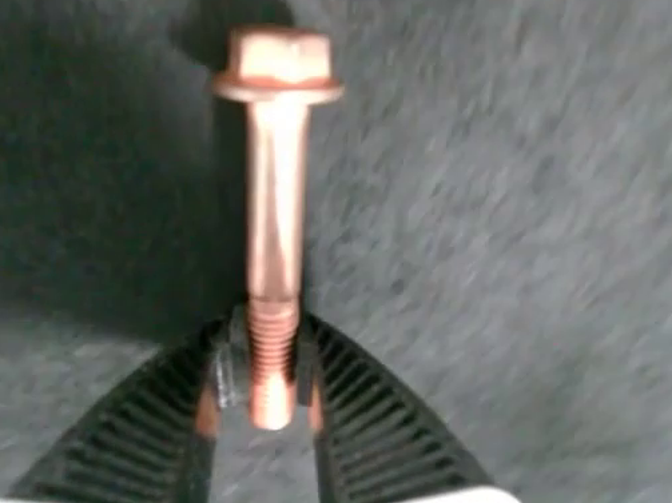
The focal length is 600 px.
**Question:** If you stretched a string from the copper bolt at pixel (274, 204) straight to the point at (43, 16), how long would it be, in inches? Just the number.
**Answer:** 1.8

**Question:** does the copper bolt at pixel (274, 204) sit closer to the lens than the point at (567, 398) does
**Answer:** yes

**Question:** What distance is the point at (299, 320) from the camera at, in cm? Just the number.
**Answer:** 11.7

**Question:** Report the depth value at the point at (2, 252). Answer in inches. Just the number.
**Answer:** 4.3

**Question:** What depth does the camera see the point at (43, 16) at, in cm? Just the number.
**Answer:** 9.5

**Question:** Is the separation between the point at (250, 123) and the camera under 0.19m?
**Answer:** yes

